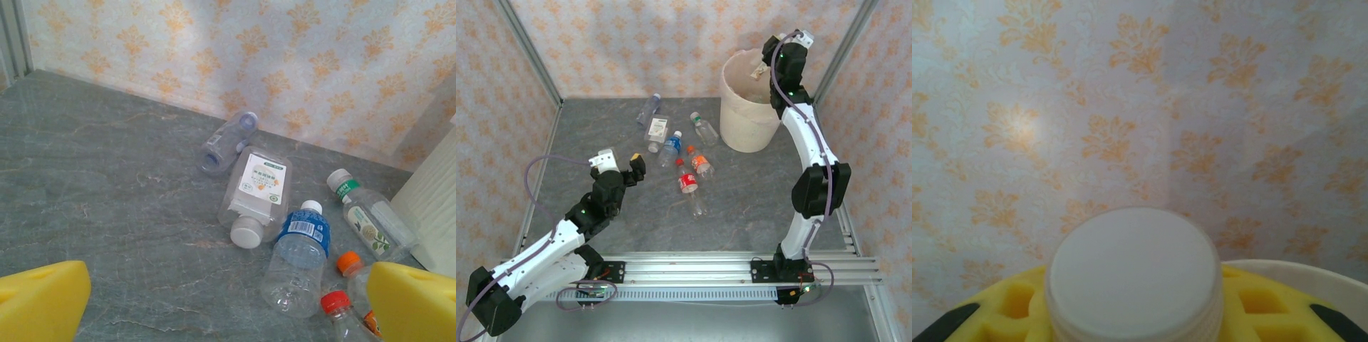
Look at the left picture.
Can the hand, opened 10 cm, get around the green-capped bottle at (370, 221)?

Yes

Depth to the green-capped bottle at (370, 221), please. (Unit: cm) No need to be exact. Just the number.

41

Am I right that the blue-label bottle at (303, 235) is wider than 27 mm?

Yes

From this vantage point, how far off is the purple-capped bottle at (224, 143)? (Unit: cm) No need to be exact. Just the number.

44

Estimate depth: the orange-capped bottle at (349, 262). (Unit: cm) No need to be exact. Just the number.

36

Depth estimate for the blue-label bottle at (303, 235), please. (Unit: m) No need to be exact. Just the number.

0.33

